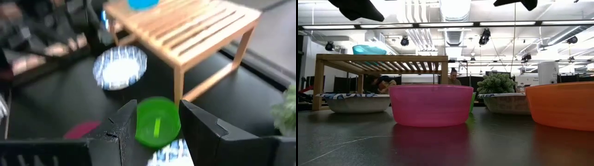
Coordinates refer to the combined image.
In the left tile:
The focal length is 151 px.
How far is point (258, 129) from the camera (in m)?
0.34
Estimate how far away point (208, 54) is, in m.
0.32
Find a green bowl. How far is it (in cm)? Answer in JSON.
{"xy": [157, 120], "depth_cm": 39.3}
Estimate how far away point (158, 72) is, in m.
0.52
